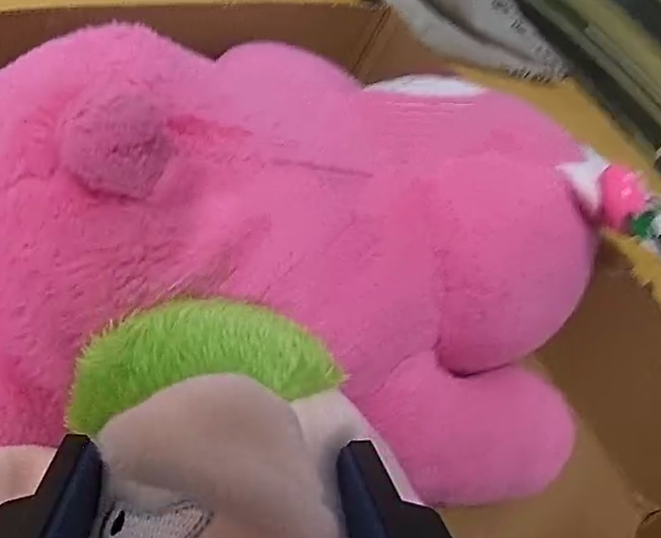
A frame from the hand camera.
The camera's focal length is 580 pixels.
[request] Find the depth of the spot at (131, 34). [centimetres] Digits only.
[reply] 14.3
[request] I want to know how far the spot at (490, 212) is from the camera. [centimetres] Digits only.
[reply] 20.1
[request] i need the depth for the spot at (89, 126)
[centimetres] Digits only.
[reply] 11.8
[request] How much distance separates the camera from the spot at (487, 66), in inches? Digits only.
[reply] 23.9
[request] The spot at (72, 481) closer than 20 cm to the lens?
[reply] yes
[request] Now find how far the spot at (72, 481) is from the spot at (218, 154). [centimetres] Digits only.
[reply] 8.5
